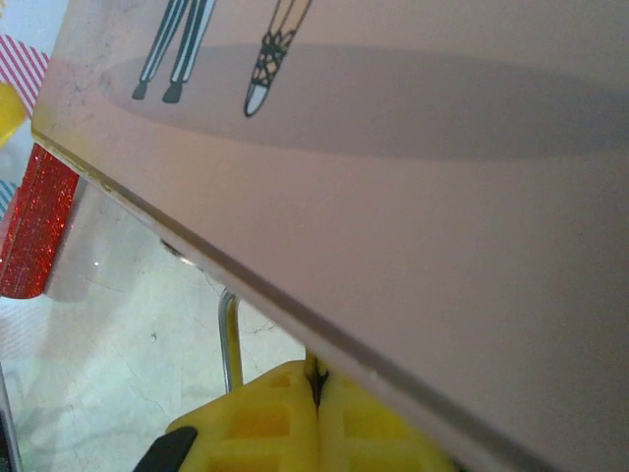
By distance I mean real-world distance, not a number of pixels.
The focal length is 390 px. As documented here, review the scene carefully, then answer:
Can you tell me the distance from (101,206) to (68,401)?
0.148 metres

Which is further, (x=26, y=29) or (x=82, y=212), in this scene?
(x=26, y=29)

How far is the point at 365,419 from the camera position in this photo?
0.065 m

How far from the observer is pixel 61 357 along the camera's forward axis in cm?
30.3

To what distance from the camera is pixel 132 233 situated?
262 mm

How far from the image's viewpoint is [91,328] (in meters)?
0.275

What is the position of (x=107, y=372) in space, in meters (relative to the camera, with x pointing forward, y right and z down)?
(0.244, -0.129, 0.086)

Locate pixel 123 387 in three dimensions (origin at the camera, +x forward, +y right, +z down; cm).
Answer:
(22.6, -11.0, 8.9)

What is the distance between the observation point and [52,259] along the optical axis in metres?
0.359

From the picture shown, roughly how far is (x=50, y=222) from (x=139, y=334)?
191mm

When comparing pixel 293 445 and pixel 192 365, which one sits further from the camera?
pixel 192 365

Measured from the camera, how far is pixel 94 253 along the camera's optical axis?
300mm

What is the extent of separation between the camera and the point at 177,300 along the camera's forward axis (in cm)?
20.7

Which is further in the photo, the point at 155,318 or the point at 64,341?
the point at 64,341

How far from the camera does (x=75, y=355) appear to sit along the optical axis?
0.286 meters

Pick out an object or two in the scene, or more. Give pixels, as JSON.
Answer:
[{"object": "tin", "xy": [393, 197]}]

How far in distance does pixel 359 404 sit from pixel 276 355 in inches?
3.36

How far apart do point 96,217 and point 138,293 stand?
11.2 cm
